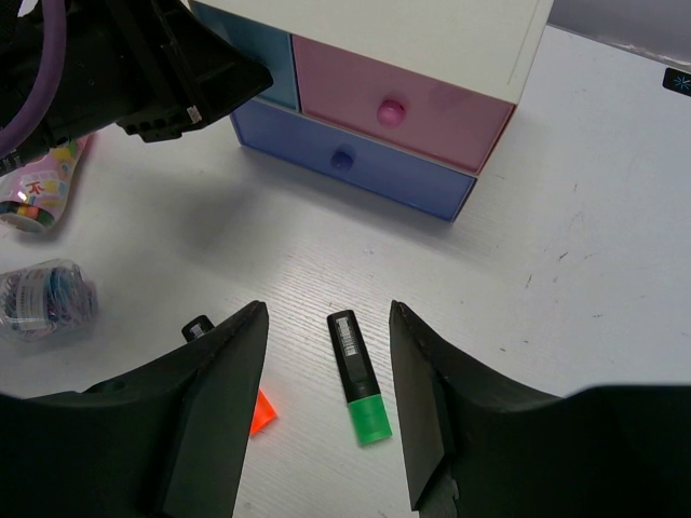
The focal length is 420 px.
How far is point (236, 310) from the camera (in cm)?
36.6
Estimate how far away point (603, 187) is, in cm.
41.8
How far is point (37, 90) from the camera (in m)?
0.16
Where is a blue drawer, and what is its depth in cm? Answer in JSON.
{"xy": [368, 164], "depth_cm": 37.2}
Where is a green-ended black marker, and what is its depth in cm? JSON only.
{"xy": [361, 387], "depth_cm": 32.8}
